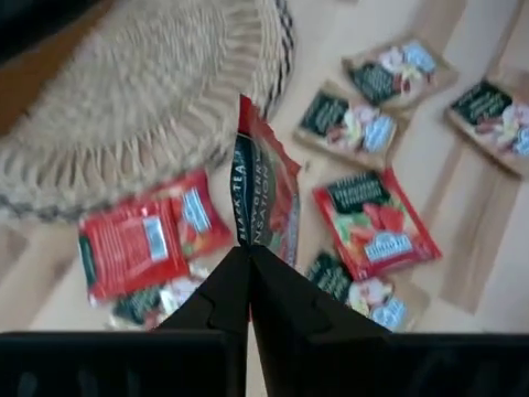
Set the gripper width for the red tea sachet at (384, 242): how wide is it, in cm?
Answer: Around 6.3 cm across.
How far back from the lens is the red tea sachet at (384, 242), in cm?
Answer: It's roughly 24.7 cm from the lens.
